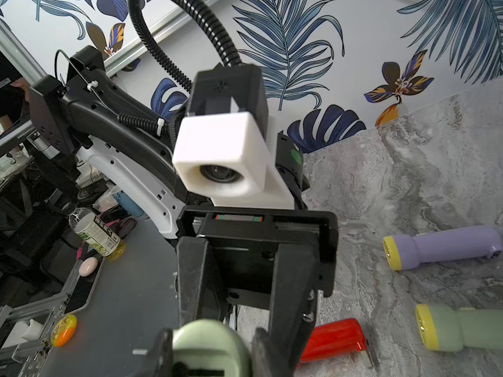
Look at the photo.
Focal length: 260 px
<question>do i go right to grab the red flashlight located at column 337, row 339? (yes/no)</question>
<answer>Yes</answer>
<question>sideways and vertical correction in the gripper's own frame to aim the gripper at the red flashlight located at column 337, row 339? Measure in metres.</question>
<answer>right: 0.152, down: 0.210</answer>
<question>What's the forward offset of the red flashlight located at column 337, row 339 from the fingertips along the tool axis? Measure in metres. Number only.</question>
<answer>0.158</answer>
